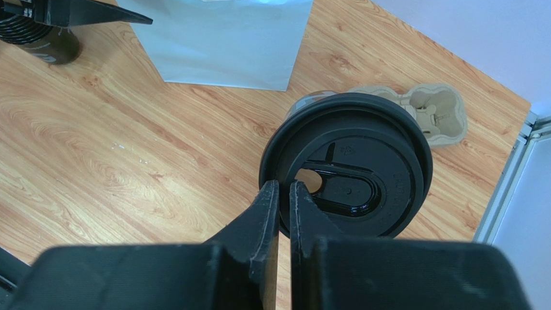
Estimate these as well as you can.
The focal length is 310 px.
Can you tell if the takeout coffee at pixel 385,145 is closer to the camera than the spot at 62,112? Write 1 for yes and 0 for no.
1
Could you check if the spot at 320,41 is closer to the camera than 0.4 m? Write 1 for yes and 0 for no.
0
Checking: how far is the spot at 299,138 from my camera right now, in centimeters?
Close to 14.9 cm.
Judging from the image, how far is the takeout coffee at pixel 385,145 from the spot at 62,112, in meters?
Just about 0.540 m.
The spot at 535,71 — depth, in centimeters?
It's roughly 52.7 cm from the lens.
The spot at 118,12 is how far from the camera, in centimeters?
Roughly 25.2 cm.
